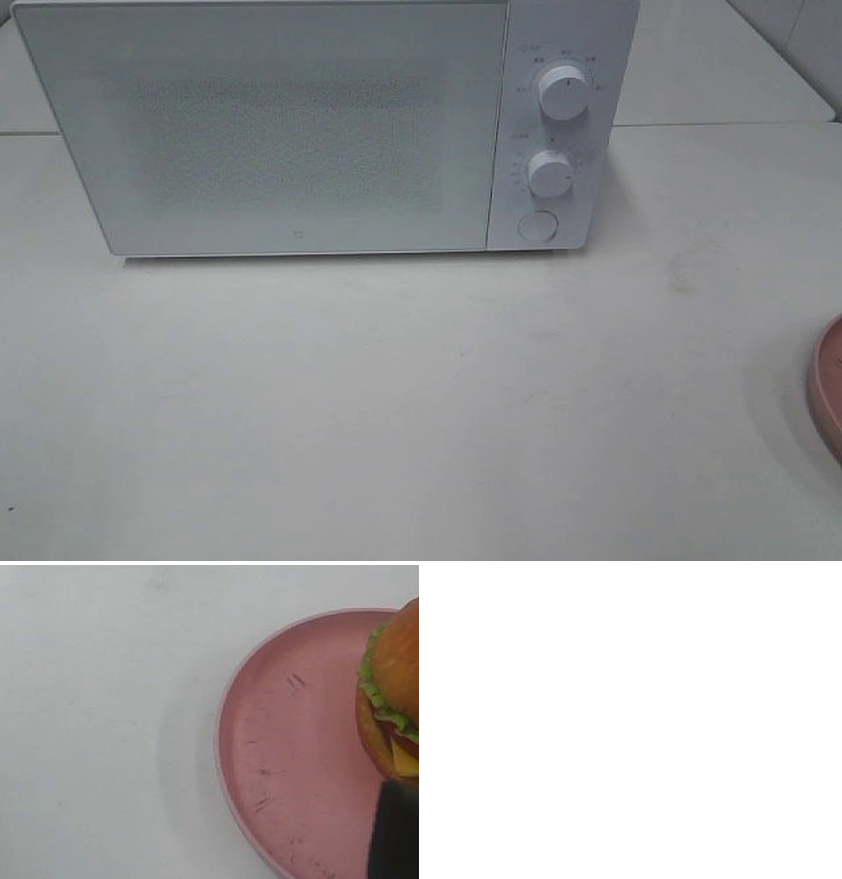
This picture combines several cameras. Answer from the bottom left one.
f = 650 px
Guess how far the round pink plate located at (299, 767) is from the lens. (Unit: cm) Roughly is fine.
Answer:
Roughly 40 cm.
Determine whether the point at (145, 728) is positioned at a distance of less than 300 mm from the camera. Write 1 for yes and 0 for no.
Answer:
0
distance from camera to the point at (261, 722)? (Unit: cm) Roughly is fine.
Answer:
Roughly 42 cm.
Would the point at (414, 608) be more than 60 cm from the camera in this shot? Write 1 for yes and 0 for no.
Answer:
0
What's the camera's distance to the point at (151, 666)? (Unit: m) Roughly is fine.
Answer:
Roughly 0.45 m.
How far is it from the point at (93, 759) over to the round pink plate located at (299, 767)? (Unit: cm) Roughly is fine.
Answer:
Roughly 13 cm.
